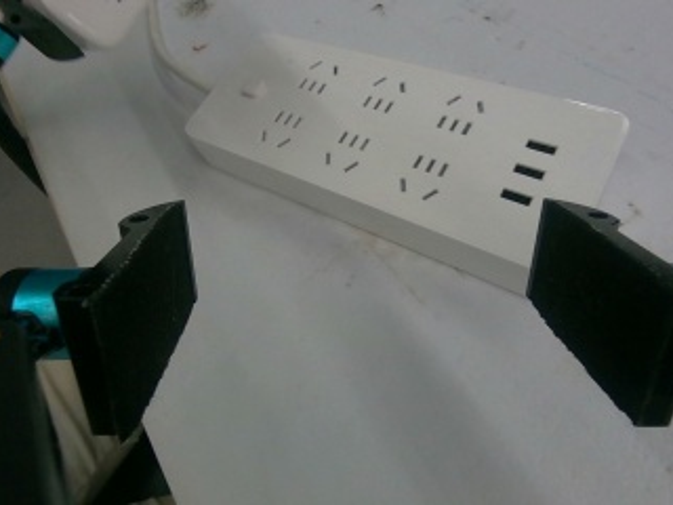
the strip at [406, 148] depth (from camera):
22 cm
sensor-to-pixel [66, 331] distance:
7 cm
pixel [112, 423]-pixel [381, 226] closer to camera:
pixel [112, 423]
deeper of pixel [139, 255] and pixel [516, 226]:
pixel [516, 226]
